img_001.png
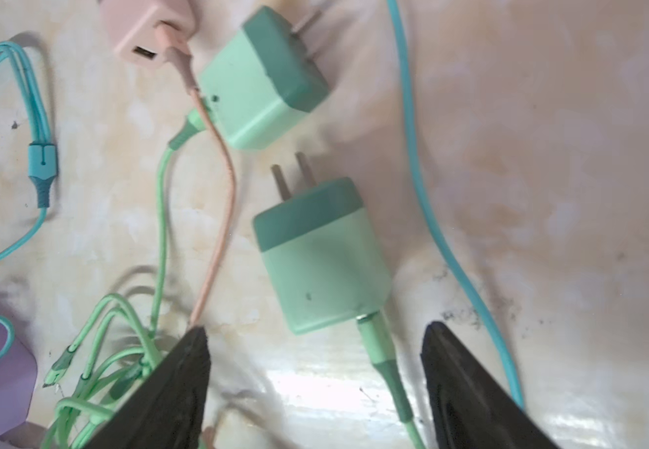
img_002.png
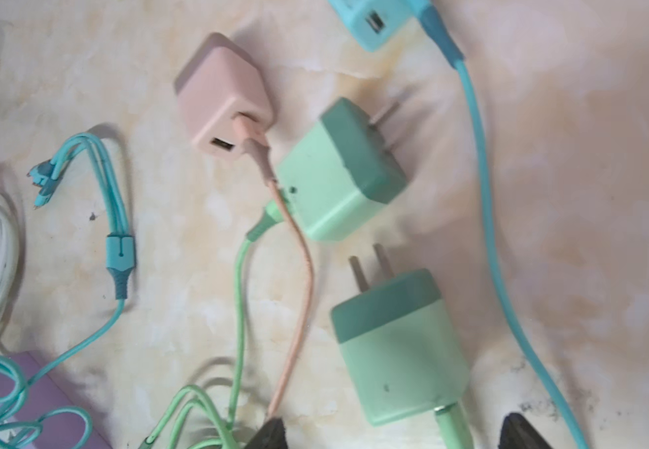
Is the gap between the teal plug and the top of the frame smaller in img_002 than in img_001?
No.
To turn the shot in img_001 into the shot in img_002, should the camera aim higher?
Yes.
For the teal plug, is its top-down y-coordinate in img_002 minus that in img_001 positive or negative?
Positive.
